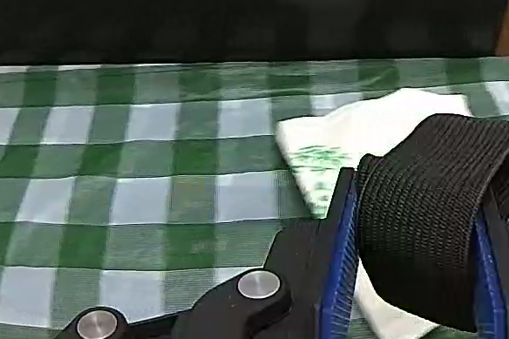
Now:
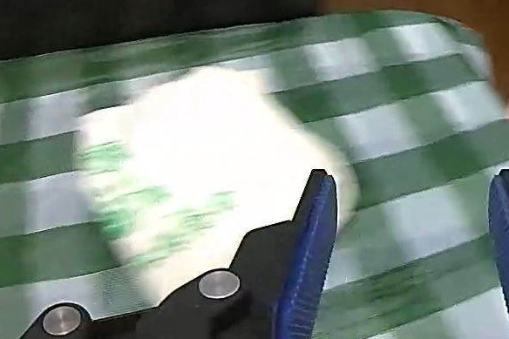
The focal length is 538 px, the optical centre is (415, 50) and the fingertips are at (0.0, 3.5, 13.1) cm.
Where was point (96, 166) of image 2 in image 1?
[314, 165]
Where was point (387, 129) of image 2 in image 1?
out of view
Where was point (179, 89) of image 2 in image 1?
[384, 105]
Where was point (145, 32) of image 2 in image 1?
[326, 54]
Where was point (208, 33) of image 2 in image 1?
[389, 61]
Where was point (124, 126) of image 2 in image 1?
[332, 133]
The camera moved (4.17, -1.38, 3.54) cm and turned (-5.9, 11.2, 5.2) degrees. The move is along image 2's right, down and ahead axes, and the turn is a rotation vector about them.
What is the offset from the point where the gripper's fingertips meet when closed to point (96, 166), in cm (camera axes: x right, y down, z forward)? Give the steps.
Match in image 1: (314, 165)
Lens distortion: too large to triangulate
Depth by eye ~ 18.8 cm
Right of the camera ~ -13.0 cm
Down from the camera ~ 4.8 cm
From the fingertips = (right, down, depth) - fingertips = (-13.0, 4.8, 18.8) - (0.0, 3.5, 13.1) = (-13.0, 1.3, 5.7) cm
Between the fingers? no
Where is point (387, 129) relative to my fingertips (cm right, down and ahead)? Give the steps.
Match in image 1: out of view, so can't triangulate
Depth by eye ~ 28.5 cm
Right of the camera = (x - centre x) * depth / focal length = (387 - 415) * 28.5 / 538 = -1.5 cm
Down from the camera = (y - centre y) * depth / focal length = (129 - 50) * 28.5 / 538 = 4.2 cm
From the fingertips = (right, down, depth) - fingertips = (-1.5, 4.2, 28.5) - (0.0, 3.5, 13.1) = (-1.5, 0.7, 15.4) cm
Between the fingers? no
